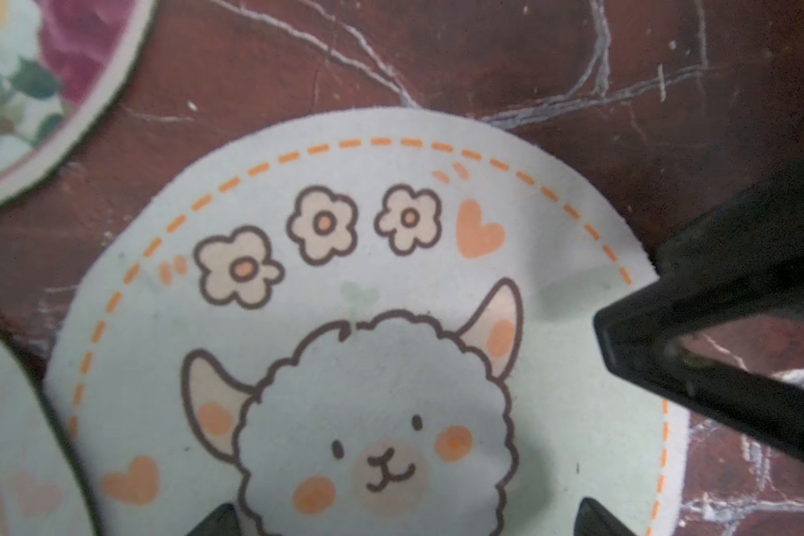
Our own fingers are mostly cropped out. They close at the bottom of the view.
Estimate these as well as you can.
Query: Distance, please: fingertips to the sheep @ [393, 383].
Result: Approximately 3.3 centimetres
